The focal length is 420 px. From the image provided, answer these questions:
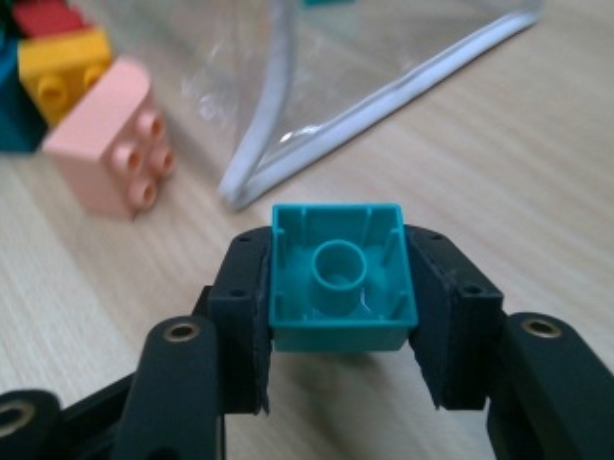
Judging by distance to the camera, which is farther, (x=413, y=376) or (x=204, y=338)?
(x=413, y=376)

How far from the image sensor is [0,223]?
0.145 m

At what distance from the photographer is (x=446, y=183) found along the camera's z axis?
0.160m

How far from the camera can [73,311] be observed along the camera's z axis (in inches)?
5.02

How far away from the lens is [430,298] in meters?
0.080

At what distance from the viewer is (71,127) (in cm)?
12.8

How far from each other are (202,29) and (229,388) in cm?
20.1

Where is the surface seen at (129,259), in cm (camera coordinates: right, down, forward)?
(-5.9, 1.0, 13.8)

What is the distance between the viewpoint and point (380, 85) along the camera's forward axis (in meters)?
0.193

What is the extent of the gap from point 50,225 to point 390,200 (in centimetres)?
12.2

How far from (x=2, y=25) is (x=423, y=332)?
0.202 m

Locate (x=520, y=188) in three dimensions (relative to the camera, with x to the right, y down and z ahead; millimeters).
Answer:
(81, -16, 159)

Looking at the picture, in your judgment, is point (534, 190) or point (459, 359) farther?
point (534, 190)

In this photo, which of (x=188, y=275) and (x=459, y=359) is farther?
(x=188, y=275)

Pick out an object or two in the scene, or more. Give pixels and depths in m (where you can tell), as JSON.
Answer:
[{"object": "tabletop", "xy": [590, 144], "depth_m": 0.174}, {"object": "teal brick", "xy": [338, 278]}]

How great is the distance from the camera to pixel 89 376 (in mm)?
116

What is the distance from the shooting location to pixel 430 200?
15.5cm

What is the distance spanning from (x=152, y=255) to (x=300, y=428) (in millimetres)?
73
